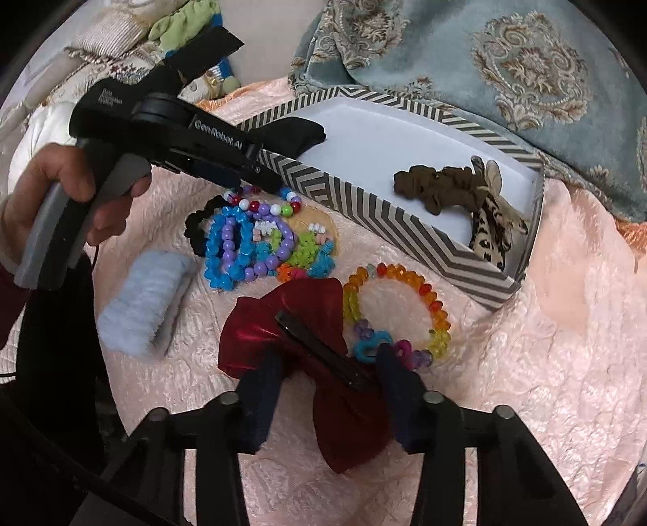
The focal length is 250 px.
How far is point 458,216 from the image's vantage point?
182 mm

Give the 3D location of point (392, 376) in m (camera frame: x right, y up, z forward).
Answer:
(0.025, -0.033, 0.087)

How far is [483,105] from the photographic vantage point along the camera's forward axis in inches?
9.72

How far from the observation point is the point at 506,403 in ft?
0.34

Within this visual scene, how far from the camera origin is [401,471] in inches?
3.57

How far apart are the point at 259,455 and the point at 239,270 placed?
0.11 m

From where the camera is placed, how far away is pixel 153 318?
0.12 m

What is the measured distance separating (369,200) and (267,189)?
9.1cm

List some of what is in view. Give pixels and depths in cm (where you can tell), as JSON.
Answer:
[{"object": "dark red bow clip", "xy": [291, 320], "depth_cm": 10.6}, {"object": "orange bead bracelet", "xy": [396, 308]}, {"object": "light blue fuzzy band", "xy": [142, 300]}, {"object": "striped box", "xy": [388, 215], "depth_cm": 15.1}, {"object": "pink quilted cover", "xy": [546, 364]}, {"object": "leopard scrunchie", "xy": [449, 190], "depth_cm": 17.0}]

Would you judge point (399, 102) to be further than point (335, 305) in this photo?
Yes

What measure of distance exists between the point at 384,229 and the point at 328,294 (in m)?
0.07

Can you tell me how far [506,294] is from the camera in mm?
119

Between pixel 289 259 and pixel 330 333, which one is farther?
pixel 289 259

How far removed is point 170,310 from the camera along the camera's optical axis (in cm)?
13.7

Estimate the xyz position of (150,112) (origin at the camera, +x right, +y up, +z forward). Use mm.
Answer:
(-90, 89, 80)

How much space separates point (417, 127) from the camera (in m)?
0.28

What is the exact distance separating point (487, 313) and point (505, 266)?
0.03 metres

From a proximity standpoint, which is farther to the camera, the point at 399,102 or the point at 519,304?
the point at 399,102
